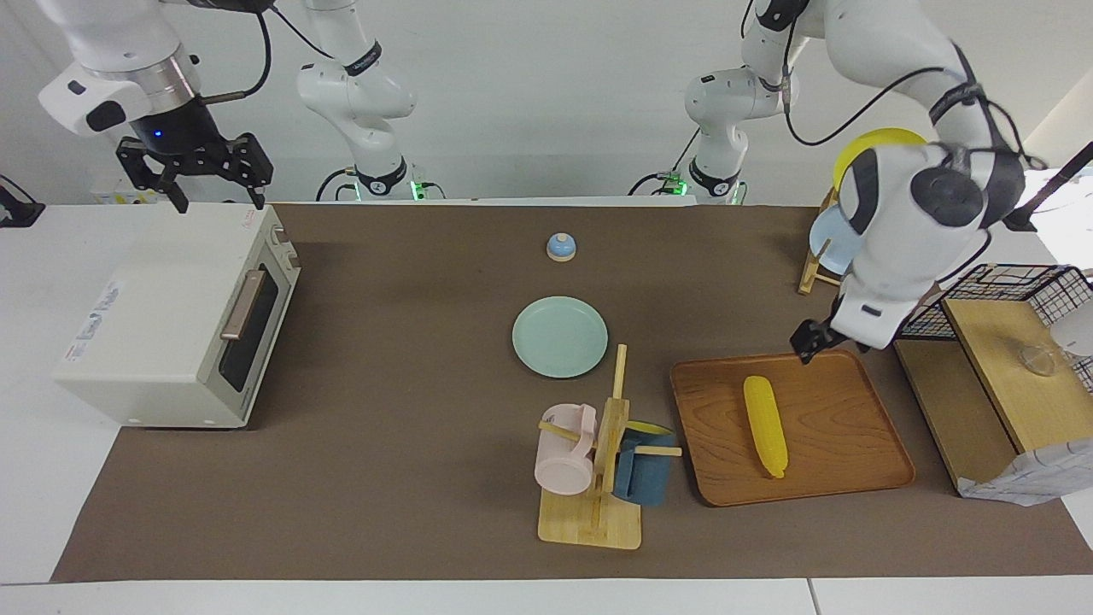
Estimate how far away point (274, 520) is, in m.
0.826
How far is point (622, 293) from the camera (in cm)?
110.0
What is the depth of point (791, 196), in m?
2.101
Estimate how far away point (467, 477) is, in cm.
87.2
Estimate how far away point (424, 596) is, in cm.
76.8
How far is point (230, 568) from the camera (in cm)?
78.6
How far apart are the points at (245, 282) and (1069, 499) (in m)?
1.398
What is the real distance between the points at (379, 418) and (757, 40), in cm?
99.3
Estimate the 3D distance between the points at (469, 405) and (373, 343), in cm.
23.4
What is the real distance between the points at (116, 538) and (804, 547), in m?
1.057
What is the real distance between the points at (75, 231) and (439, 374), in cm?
91.8
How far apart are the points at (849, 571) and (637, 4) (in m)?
1.440
